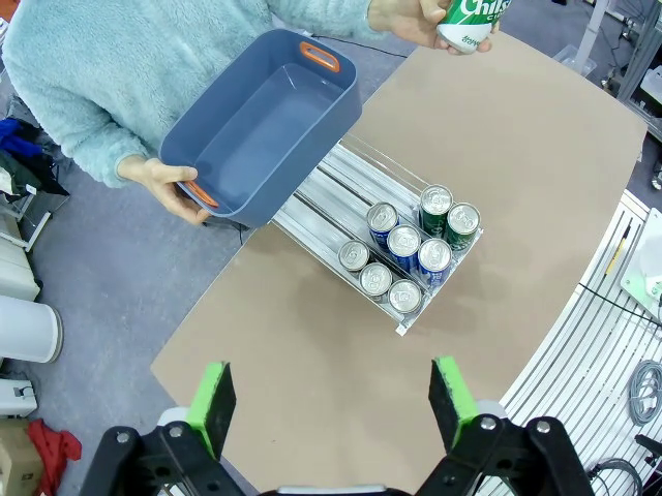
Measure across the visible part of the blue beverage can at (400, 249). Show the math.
Real size ~ 4.6 cm
Endpoints: (388, 249), (418, 249)
Size in the image = 418 - 388 = 30 px
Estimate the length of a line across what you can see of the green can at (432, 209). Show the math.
Real size ~ 4.4 cm
Endpoints: (420, 206), (447, 214)
Size in the image = sqrt((447 - 420)**2 + (214 - 206)**2) = 28 px
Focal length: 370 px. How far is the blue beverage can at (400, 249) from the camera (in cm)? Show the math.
Depth = focal length * real size / size in the image = 370 * 4.6 / 30 = 56.7 cm
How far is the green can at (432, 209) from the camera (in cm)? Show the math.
Depth = focal length * real size / size in the image = 370 * 4.4 / 28 = 58.1 cm
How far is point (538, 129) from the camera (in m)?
0.698
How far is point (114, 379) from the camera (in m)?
1.736
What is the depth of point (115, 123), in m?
0.602
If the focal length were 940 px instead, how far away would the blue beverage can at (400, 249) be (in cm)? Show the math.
Depth = focal length * real size / size in the image = 940 * 4.6 / 30 = 144.1 cm
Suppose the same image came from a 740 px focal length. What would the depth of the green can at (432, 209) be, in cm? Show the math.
Depth = focal length * real size / size in the image = 740 * 4.4 / 28 = 116.3 cm
